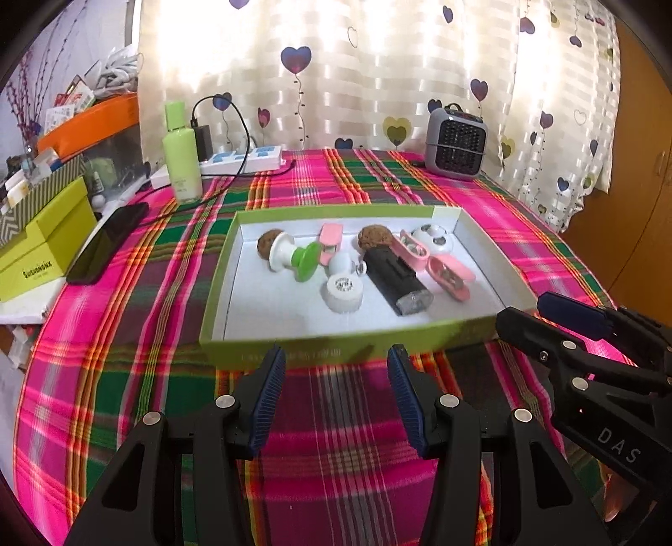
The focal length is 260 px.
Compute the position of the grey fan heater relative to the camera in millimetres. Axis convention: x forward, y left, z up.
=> (361, -210, 265)
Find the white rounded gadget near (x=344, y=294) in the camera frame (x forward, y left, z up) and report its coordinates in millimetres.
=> (181, -6, -6)
